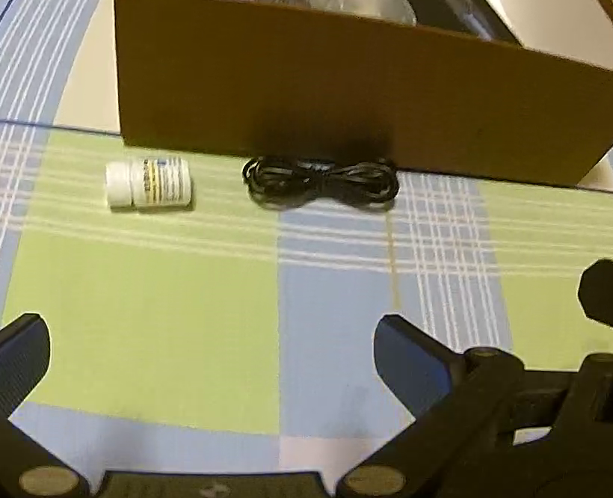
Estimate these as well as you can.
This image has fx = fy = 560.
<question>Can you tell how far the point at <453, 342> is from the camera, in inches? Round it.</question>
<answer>It's roughly 12in from the lens.</answer>
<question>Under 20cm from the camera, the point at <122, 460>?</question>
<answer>No</answer>
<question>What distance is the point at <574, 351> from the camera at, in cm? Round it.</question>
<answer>33cm, roughly.</answer>
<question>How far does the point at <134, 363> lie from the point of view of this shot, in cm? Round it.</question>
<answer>About 27cm from the camera.</answer>
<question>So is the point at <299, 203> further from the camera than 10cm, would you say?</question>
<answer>Yes</answer>
